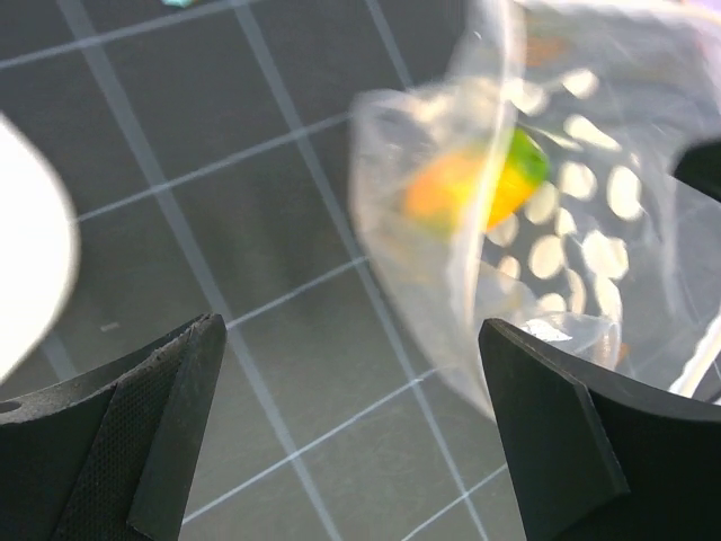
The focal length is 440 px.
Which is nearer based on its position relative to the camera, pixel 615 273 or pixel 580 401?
pixel 580 401

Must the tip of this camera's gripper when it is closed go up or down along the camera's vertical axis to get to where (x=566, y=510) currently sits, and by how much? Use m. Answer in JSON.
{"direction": "down", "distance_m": 0.031}

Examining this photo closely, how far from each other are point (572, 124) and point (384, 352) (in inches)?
11.08

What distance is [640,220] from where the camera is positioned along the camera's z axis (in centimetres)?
43.9

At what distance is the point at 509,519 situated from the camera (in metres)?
0.381

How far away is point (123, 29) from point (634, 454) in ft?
1.219

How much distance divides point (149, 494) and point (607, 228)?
1.464ft

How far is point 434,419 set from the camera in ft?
1.190

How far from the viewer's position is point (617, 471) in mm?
73

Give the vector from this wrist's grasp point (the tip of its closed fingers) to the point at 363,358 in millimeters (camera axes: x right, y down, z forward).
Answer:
(5, 49, 198)

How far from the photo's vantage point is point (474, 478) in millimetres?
372

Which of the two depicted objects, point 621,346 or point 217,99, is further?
point 621,346

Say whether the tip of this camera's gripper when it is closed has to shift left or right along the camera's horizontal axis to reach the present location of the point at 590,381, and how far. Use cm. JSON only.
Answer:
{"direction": "right", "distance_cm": 5.0}

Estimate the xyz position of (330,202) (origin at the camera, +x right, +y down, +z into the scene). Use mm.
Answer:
(-24, -55, 344)

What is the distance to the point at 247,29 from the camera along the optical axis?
0.330m

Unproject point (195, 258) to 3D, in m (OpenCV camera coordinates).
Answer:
(-0.118, -0.010, 0.313)

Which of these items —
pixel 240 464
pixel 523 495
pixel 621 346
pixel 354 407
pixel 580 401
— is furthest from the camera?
pixel 621 346

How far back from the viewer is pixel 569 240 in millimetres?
410

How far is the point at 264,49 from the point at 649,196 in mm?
393

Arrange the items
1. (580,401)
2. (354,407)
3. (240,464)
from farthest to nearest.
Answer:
(354,407)
(240,464)
(580,401)

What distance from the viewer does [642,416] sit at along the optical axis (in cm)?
6.7

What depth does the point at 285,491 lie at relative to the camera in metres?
0.324

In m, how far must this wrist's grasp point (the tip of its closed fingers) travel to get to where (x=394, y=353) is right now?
0.213

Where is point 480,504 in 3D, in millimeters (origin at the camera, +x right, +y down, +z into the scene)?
(101, 196, 373)

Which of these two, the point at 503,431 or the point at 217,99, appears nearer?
the point at 503,431

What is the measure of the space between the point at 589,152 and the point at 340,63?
0.827ft

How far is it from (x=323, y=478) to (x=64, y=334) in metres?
0.207
